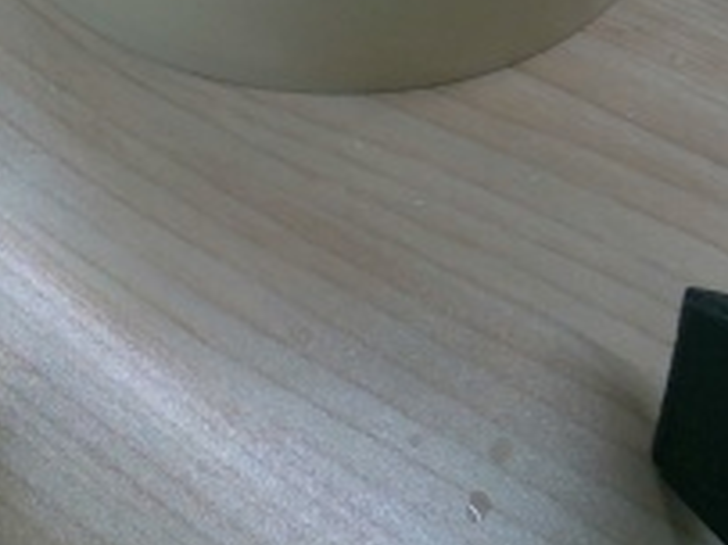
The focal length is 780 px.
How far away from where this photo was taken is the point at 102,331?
0.337 feet

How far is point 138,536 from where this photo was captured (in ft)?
0.301

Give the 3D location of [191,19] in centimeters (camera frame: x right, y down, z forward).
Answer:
(-2.6, -3.8, 11.4)

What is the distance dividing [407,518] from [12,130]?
82 mm

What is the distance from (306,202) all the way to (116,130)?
0.106 feet

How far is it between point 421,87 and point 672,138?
40 mm

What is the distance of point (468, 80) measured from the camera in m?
0.131

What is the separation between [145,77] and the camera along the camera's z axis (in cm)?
12.3

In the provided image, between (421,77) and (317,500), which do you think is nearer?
(317,500)

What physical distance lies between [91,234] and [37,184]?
1.2cm

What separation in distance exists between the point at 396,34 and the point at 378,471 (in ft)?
0.204

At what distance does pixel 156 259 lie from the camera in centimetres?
10.9

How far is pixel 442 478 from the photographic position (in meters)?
0.101

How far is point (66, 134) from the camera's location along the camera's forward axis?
0.382 feet

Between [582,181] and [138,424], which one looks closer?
[138,424]

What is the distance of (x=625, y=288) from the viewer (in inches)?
4.60

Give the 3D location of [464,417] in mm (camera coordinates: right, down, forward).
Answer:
(13, 19, 105)

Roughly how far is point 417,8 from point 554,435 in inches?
2.41

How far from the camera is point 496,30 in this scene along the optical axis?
123mm

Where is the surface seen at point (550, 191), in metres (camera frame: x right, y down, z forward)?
(0.027, -0.012, 0.123)

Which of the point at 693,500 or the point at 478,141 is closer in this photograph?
the point at 693,500
